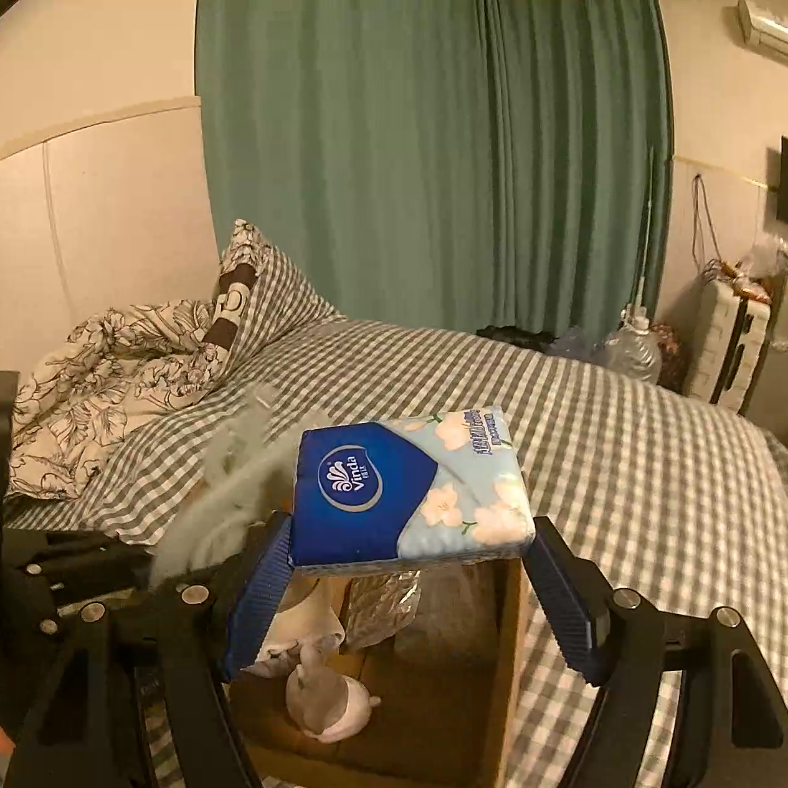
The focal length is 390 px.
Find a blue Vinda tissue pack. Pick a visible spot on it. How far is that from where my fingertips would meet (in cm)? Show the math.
Where the fingertips would meet: pixel (414, 524), depth ≈ 12.9 cm
Blue Vinda tissue pack: pixel (399, 493), depth ≈ 11.0 cm
Forward = object depth − fingertip depth = 11.0 − 12.9 = -1.9 cm
Right of the fingertips ≈ -0.5 cm
Down from the fingertips ≈ -1.5 cm
Total distance = √(forward² + right² + down²) = √((-1.9)² + (-0.5)² + (-1.5)²) = 2.5 cm
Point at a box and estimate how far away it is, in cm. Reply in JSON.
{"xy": [434, 743], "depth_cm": 16.6}
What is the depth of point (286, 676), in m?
0.204
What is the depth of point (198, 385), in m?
0.427
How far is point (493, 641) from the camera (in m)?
0.196
